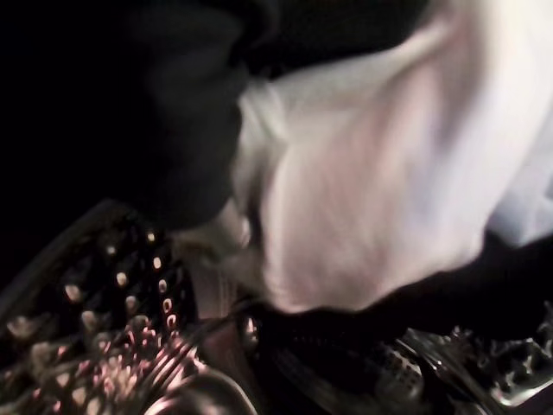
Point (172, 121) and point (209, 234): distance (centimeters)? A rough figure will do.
Approximately 4 cm.
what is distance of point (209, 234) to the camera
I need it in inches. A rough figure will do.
Approximately 4 in.
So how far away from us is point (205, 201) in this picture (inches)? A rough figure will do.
Approximately 4 in.
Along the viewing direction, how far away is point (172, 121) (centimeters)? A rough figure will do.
Approximately 8 cm.
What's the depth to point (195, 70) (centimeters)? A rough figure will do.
Approximately 7 cm.
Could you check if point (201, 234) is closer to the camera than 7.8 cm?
No.
